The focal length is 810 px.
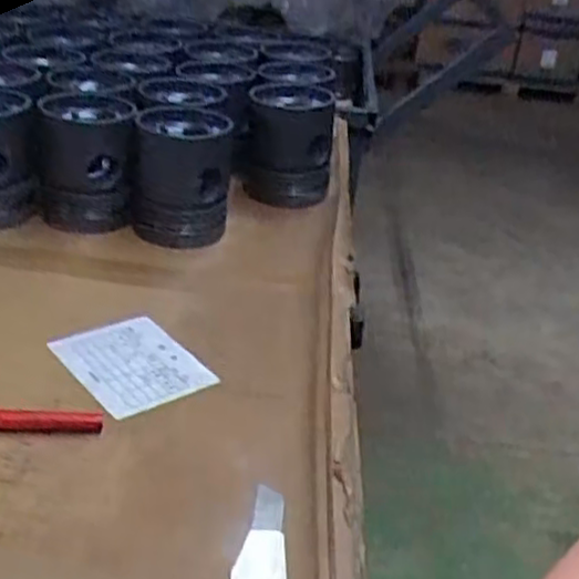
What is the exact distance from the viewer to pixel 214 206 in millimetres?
836

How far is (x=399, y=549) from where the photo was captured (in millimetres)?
1885

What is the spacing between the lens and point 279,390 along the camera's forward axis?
590 millimetres

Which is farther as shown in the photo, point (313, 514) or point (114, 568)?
point (313, 514)

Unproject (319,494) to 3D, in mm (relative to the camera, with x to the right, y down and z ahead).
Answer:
(18, 125, 499)

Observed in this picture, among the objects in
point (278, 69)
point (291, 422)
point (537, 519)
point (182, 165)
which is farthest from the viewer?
point (537, 519)

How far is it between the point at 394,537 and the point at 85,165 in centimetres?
137.6

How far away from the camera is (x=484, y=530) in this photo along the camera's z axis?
2.04 m

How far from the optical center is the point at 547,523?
2.12 metres

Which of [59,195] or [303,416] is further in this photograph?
[59,195]

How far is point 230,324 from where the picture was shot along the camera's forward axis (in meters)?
0.66

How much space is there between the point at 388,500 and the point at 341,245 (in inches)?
52.51

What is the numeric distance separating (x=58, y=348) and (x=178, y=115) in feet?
1.09

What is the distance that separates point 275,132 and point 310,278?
1.227 feet

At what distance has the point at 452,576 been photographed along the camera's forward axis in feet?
6.12

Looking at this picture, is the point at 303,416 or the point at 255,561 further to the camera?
the point at 303,416

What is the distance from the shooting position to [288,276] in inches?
28.41

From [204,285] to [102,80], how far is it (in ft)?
1.15

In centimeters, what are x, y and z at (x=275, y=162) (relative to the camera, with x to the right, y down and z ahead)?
(-1.9, -17.2, 109.5)

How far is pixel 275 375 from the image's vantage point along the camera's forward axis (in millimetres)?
605

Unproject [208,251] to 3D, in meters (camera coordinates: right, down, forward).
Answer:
(-0.079, -0.037, 0.799)

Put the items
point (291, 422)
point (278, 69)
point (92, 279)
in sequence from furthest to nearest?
point (278, 69), point (92, 279), point (291, 422)

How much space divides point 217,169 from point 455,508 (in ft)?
4.96
